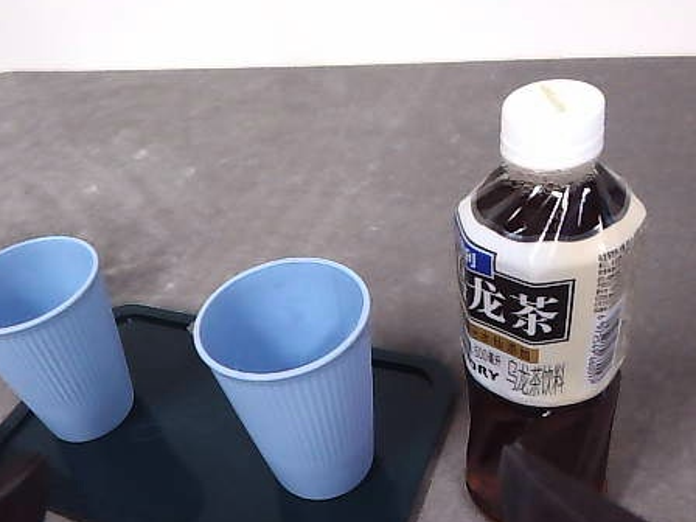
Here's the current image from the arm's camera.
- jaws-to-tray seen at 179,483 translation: 2.1 in to the left / 6.4 in down / 8.8 in forward
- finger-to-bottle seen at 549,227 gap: 5.6 in
